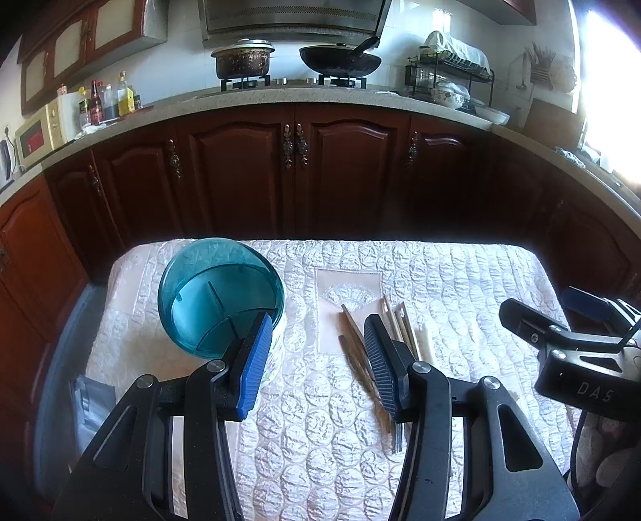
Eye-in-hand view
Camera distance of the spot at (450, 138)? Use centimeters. 76.4 cm
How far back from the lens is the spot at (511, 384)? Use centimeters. 23.7 cm
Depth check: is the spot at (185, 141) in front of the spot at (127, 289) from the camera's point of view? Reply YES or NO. NO
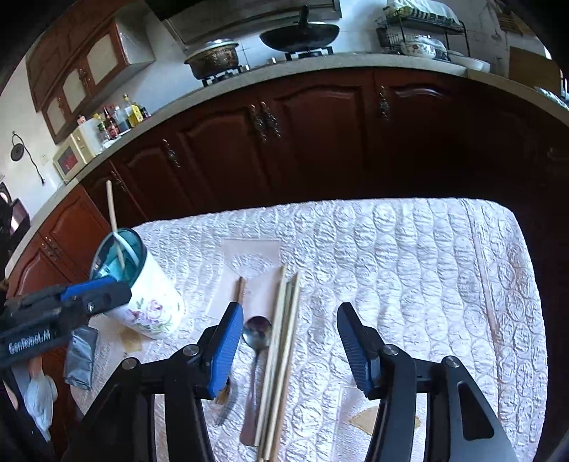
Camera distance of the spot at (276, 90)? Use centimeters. 58.3 cm
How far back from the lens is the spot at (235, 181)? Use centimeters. 87.6 cm
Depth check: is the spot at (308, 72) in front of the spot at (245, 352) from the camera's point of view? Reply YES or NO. NO
